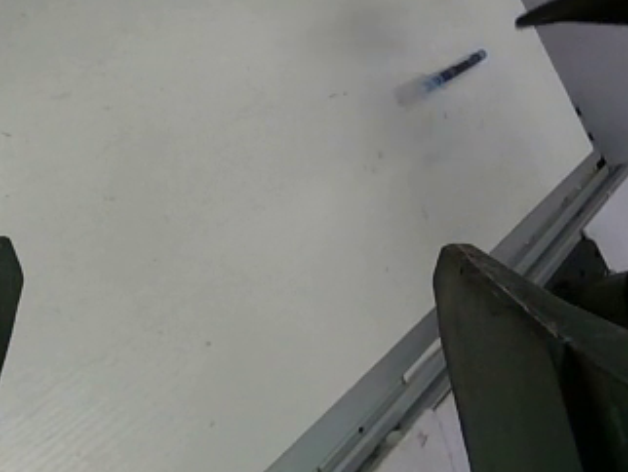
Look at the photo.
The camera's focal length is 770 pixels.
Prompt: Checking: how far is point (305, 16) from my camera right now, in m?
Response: 0.507 m

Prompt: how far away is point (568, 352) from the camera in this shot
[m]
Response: 0.095 m

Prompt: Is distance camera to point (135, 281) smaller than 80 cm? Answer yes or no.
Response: yes

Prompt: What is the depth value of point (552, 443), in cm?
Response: 9.7 cm

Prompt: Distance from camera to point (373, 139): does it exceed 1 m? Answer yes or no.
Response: no

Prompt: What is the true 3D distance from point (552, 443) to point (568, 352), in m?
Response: 0.012 m

